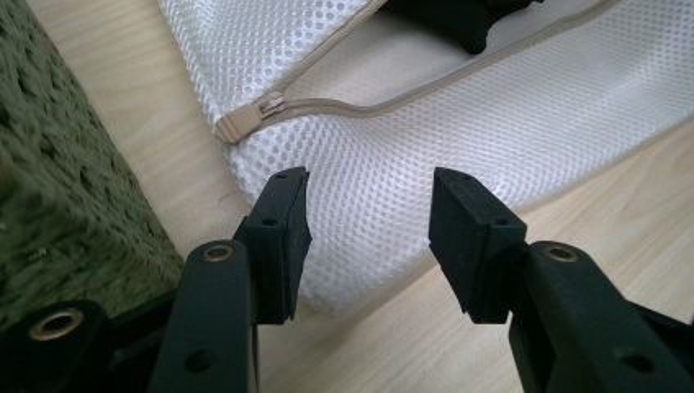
> Which is at less depth: the zipper seen at (270, 105) or pixel (46, 156)?
I'd say pixel (46, 156).
> Which is at less depth: pixel (477, 233) or pixel (444, 100)?
I'd say pixel (477, 233).
> Which is at less depth: pixel (349, 305) or pixel (87, 195)?
I'd say pixel (87, 195).
> Distance of pixel (305, 161) from the lens? Round it.
14 centimeters from the camera.
> Taking 20 centimeters as the threshold, is pixel (341, 271) beyond it from the camera?
no
> Please give distance of pixel (46, 156) from the zipper seen at (270, 105). Round it.
7 centimeters or so.
> Measure how far pixel (305, 161) and pixel (477, 233) are from each other. Round it.
I get 8 centimeters.
> Distance between pixel (444, 100) and pixel (341, 271) please
Round it.
About 11 centimeters.
